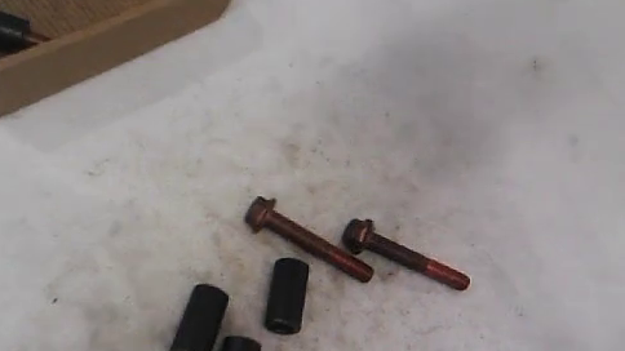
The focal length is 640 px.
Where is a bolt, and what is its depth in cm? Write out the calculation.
Position in the image: (262, 216)
Endpoints: (250, 209), (362, 261)
Span in pixels = √((362 − 250)² + (261 − 209)²) = 123 px
Real span ≈ 6.6 cm
Depth = focal length × real span ÷ span in pixels = 640 × 6.6 ÷ 123 = 34.3 cm
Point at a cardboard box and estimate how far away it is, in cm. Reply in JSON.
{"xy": [105, 5], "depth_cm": 36.1}
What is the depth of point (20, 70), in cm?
28.9
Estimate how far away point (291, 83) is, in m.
0.38
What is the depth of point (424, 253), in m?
0.35
